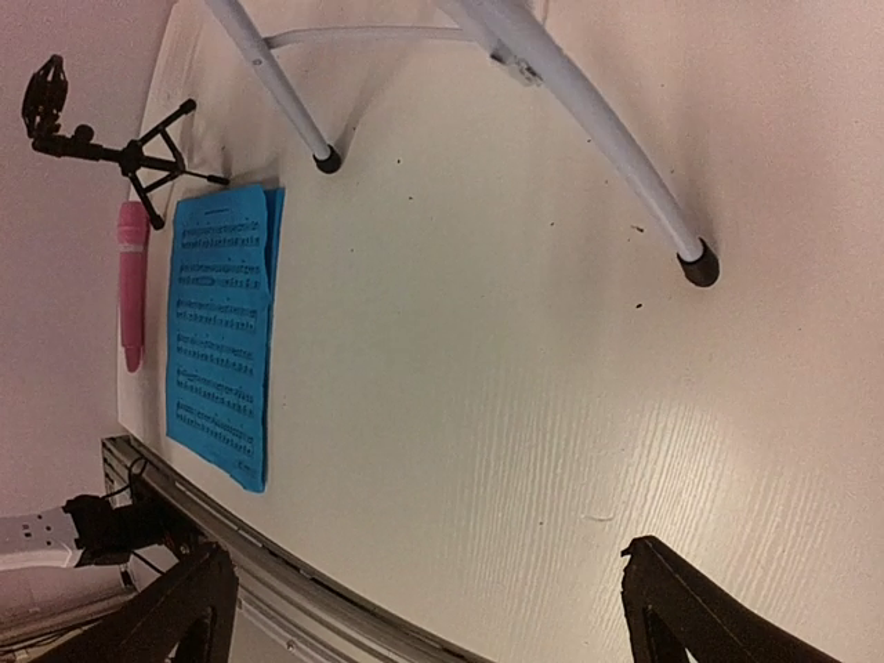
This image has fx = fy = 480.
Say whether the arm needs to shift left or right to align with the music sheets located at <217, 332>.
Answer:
left
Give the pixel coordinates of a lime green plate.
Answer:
I can't answer that: there isn't a lime green plate in the photo.
